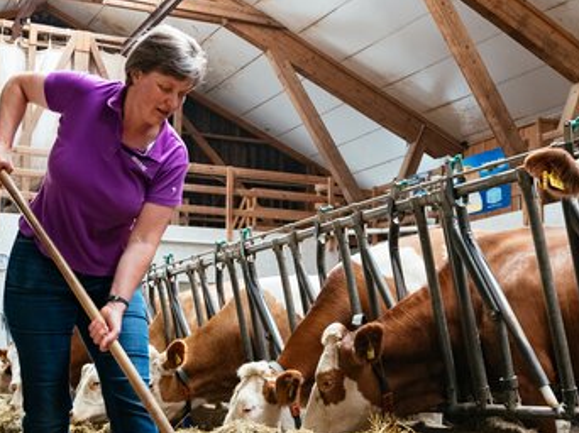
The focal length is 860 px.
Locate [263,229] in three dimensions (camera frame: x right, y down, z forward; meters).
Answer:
(-0.53, 0.28, 18.62)

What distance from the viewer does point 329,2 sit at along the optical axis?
44.3ft

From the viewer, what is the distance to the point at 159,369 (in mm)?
6904

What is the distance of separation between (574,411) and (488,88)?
7.66m

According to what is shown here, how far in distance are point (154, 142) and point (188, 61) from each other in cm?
30

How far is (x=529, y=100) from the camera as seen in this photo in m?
12.7

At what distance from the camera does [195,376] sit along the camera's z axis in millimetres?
6989

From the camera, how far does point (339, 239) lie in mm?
5393

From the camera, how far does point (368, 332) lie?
437 cm

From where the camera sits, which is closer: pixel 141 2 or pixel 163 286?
pixel 163 286

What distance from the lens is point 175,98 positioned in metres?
2.77

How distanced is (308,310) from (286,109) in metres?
12.9

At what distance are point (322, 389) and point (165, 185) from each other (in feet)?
6.82

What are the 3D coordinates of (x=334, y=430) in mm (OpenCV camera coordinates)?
(241, 1152, 4593)

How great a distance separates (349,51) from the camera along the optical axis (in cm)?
1446

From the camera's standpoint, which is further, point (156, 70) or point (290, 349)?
point (290, 349)

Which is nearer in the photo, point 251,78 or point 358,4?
point 358,4

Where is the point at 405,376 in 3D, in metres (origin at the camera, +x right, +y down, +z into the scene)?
(0.61, 0.84, 4.46)

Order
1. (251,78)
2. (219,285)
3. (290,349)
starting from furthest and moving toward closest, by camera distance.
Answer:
(251,78) → (219,285) → (290,349)

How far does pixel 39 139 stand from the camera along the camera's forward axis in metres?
16.6

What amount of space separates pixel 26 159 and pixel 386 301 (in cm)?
1208

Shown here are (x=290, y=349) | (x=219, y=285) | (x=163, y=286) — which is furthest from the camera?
(x=163, y=286)

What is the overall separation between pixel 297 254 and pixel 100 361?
3.52 metres
